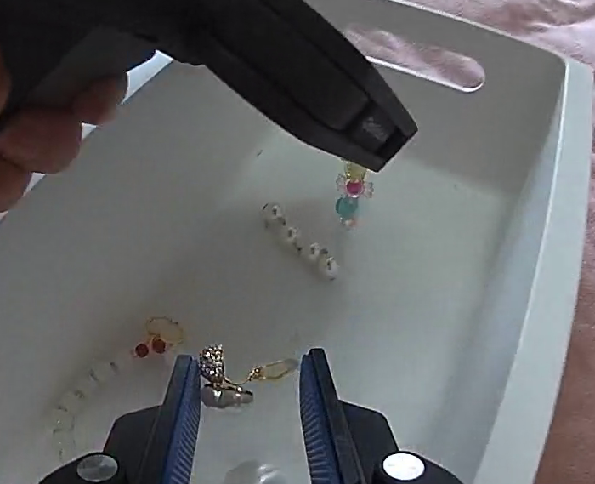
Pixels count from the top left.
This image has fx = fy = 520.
the small gold earring at (223, 384) camera depth - 21.8 cm
the spot at (49, 151) depth from viewpoint - 10.9 cm
the small gold earring at (223, 384) to the spot at (77, 455) straight line - 7.2 cm
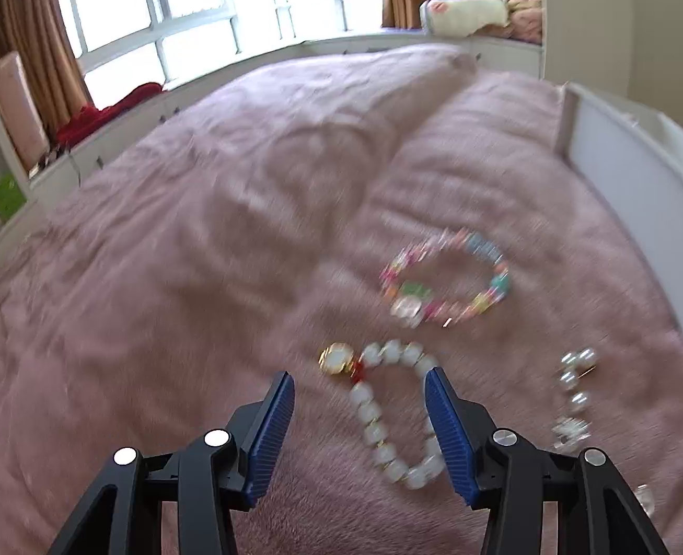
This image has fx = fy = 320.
the gold charm at (337, 359) camera depth - 16.8 cm
the spot at (271, 81) depth from viewpoint - 76.9 cm
the spot at (470, 74) to the gold charm at (337, 359) straight line - 67.5 cm
